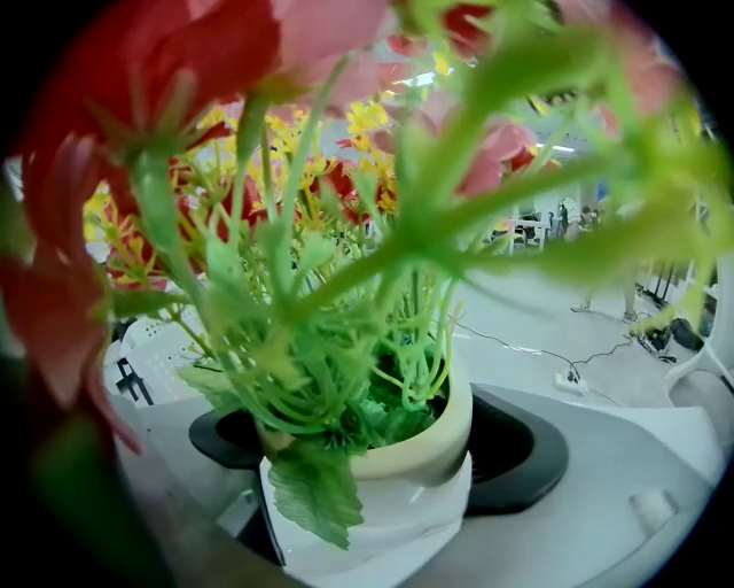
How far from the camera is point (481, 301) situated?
1.326 m

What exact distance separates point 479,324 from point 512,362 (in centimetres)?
35.5

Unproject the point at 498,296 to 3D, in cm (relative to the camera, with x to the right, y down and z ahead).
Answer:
(118.8, -2.3, 135.8)

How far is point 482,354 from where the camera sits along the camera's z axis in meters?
0.846

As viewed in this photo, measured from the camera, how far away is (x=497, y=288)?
150.1 cm

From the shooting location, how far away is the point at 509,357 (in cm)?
78.8

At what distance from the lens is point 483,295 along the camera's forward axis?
4.625 ft

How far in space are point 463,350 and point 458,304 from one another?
55.1 cm

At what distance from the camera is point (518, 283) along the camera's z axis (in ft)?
5.174

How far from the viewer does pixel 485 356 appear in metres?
0.830

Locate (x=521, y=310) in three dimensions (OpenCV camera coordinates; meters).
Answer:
(1.248, 0.091, 1.134)

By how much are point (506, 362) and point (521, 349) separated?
171 mm

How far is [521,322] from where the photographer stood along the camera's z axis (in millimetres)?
1013
